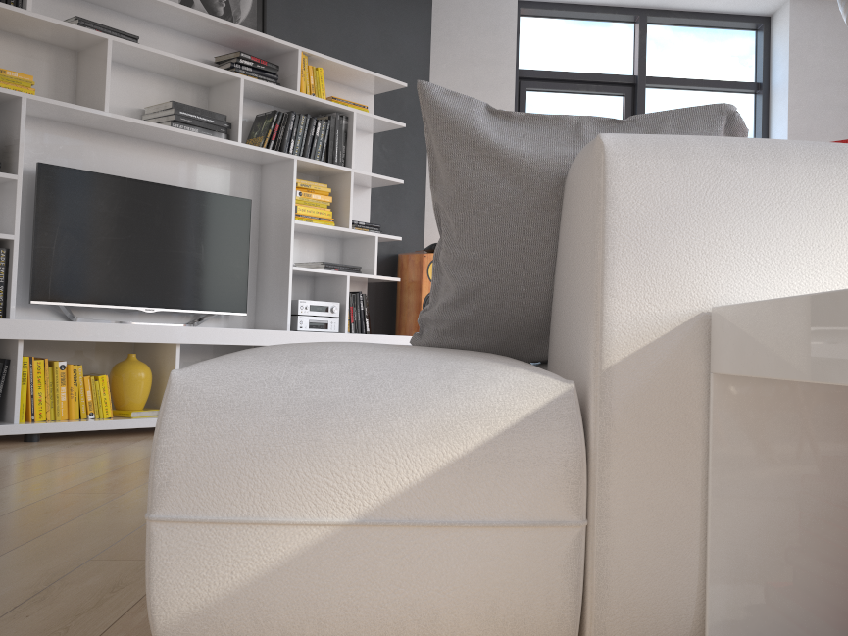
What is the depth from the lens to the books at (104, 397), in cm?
391.1
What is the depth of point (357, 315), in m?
5.129
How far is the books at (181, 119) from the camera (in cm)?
439.6
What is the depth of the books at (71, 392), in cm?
377.0
